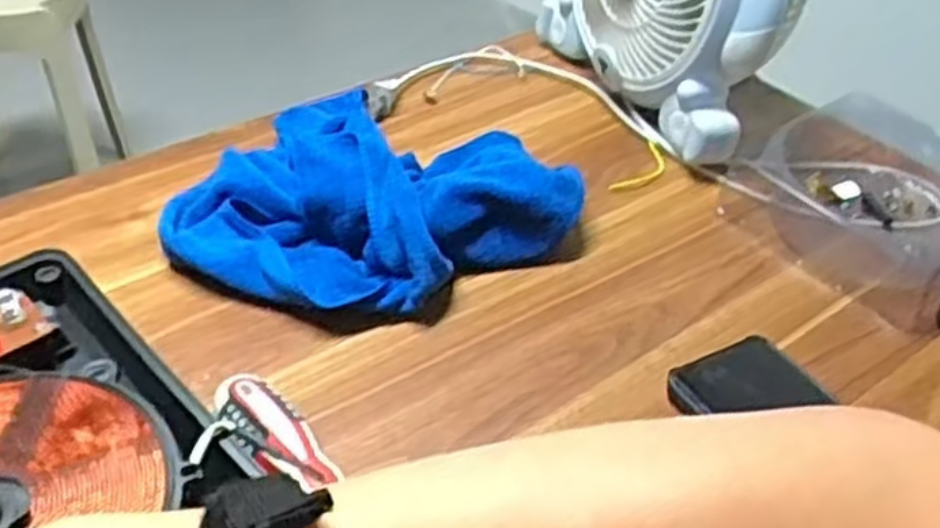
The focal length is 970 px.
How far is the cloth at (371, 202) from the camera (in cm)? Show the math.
Edge pixels: (223, 152), (559, 252)
Physical size ≈ 24.3 cm
Size in pixels = sqrt((559 - 223)^2 + (252 - 152)^2) = 351 px
Depth = focal length * physical size / size in pixels = 970 * 24.3 / 351 = 67.2 cm
